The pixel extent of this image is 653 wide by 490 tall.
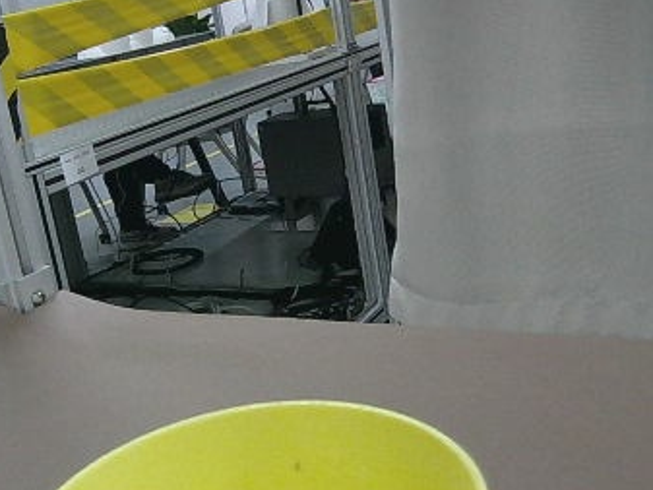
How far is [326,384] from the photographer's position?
0.415 m

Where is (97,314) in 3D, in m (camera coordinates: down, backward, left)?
(0.041, -0.525, 0.135)

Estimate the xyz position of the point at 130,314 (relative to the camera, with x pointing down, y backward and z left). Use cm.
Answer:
(4.1, -52.4, 11.5)

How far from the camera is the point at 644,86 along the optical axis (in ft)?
2.960

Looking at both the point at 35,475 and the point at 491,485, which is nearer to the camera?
the point at 491,485

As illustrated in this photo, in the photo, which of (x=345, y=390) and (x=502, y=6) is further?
(x=502, y=6)

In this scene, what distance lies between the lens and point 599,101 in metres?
0.933

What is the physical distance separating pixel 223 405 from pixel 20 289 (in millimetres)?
174

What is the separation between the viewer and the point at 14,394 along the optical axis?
1.485ft

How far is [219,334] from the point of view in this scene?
0.484 meters

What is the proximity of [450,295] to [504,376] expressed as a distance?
25.06 inches

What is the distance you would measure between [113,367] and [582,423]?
23.4 centimetres

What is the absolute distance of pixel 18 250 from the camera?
51.3cm

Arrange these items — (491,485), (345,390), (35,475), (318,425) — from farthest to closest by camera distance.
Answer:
(345,390) > (35,475) > (491,485) > (318,425)

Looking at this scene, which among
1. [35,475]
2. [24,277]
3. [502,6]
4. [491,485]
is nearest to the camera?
[491,485]

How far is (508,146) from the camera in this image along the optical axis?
3.226 ft

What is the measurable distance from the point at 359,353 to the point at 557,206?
0.590 meters

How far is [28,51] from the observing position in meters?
1.385

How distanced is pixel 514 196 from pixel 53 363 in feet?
2.077

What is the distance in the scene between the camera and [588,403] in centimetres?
36.3

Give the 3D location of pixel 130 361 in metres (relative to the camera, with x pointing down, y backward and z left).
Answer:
(0.060, -0.463, 0.102)

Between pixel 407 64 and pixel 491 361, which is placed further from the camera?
pixel 407 64

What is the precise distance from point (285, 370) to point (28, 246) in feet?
0.603
